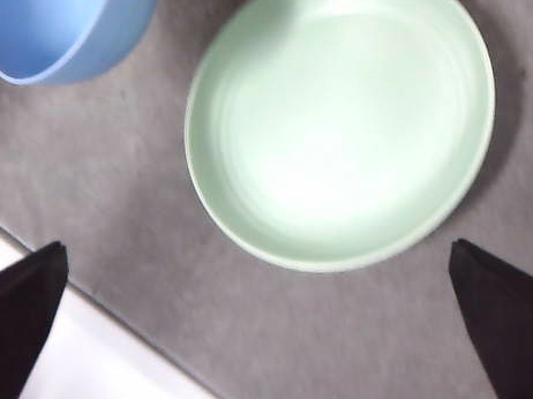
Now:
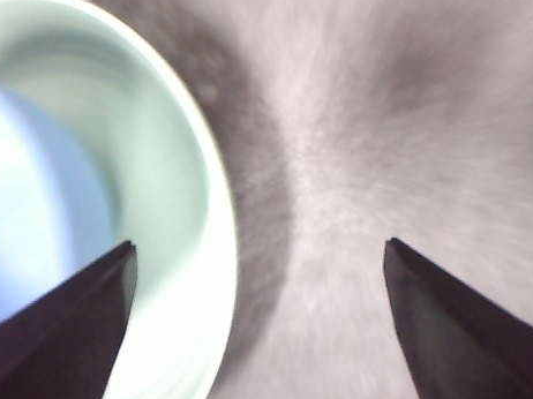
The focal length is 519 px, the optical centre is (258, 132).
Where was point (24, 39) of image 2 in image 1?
out of view
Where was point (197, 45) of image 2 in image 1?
out of view
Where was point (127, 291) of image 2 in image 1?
on the gripper
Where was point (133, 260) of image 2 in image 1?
on the gripper
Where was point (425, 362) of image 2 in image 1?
on the gripper
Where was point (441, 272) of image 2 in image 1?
on the gripper
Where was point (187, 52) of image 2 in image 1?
out of view
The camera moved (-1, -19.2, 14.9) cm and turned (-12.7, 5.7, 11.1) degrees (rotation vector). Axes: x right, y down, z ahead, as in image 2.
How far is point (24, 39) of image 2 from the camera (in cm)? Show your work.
In image 1: out of view, so can't triangulate
Depth ~ 23.1 cm
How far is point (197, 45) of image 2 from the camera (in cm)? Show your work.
In image 1: out of view, so can't triangulate
Depth ~ 19.6 cm
